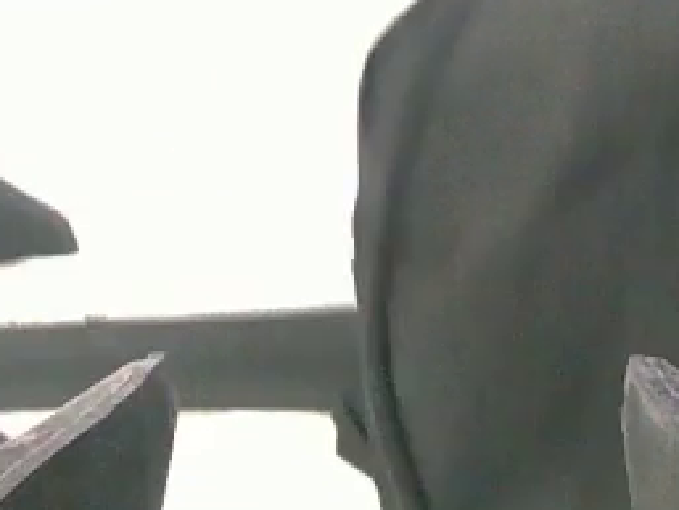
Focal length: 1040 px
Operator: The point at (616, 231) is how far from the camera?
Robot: 25.3 centimeters
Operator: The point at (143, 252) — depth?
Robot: 43.8 centimeters
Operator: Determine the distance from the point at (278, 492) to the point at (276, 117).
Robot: 14.8 centimeters
